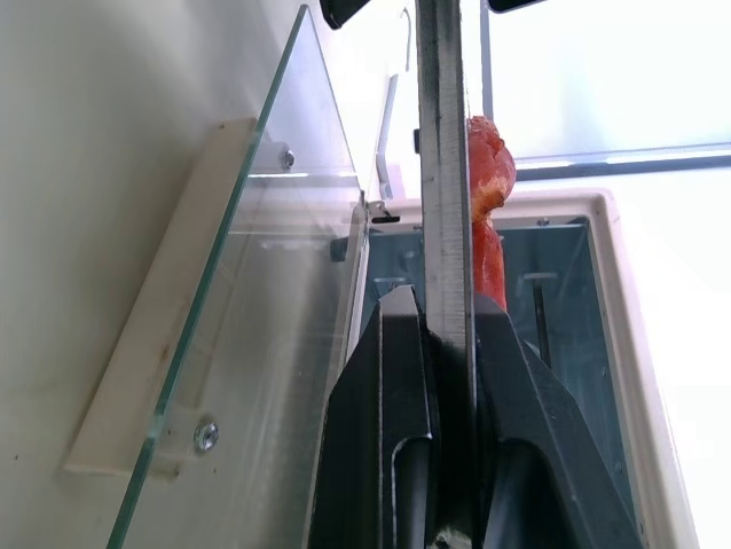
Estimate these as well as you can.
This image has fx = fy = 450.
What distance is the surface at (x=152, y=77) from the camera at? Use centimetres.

Close to 17.4 cm.

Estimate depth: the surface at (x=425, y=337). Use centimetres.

Its depth is about 7.2 cm.

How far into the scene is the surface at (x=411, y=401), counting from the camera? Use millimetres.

About 61 mm.

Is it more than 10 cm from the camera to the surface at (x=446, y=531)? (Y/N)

N

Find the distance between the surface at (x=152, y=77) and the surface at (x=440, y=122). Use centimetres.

Approximately 15.1 cm.

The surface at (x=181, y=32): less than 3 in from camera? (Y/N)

N

